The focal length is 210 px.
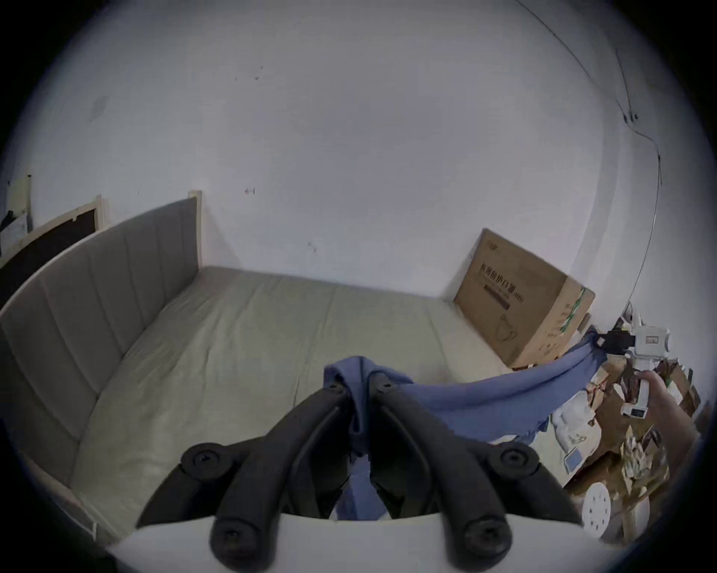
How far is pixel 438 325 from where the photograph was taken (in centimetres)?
96.9

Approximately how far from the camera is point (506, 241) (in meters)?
0.93

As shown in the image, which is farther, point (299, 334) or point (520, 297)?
point (520, 297)

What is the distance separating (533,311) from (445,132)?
0.92 metres

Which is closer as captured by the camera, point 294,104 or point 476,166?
point 294,104

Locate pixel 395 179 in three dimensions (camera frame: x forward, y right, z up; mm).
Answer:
(889, 167, 495)

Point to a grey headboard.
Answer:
(96, 294)

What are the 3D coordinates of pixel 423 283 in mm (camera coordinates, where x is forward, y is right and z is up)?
(1190, 371, 22)

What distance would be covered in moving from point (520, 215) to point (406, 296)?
912mm

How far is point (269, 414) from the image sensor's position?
16.52 inches

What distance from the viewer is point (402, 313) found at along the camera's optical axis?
0.99 m

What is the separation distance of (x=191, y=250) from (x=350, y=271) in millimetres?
793

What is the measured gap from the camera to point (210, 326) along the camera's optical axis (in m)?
0.60

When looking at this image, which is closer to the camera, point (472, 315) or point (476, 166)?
point (476, 166)

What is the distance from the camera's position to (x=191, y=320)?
1.922 ft

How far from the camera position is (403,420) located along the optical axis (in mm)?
67

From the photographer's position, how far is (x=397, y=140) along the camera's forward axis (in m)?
0.80

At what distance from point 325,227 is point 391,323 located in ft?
1.73
